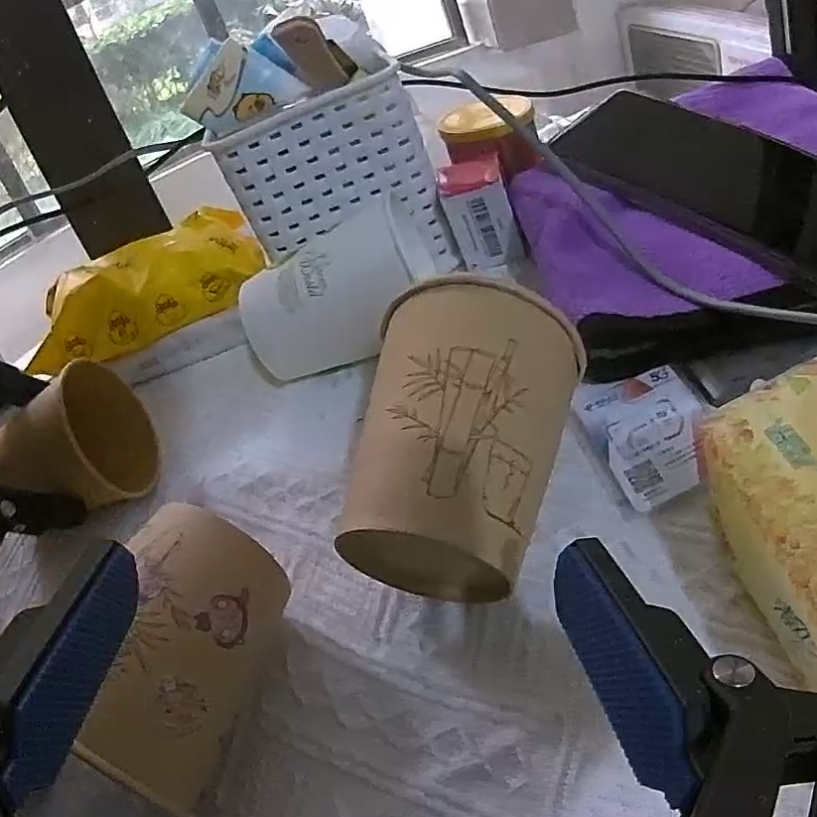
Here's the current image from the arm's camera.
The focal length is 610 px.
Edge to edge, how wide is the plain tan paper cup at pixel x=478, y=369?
approximately 5.7 cm
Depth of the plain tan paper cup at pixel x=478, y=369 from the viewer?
approximately 17.1 cm
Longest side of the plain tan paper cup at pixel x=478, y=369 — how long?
approximately 10.1 cm
